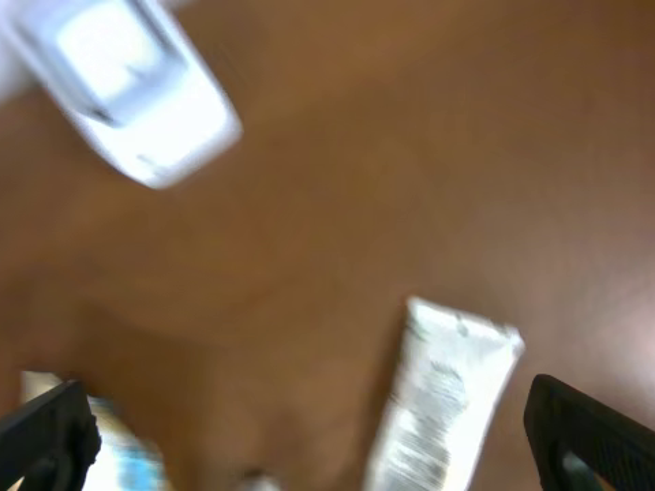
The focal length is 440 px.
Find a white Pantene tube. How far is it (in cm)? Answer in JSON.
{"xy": [463, 349], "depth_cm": 30.2}
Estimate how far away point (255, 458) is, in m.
0.33
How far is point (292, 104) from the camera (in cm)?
35.3
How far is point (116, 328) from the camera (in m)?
0.34
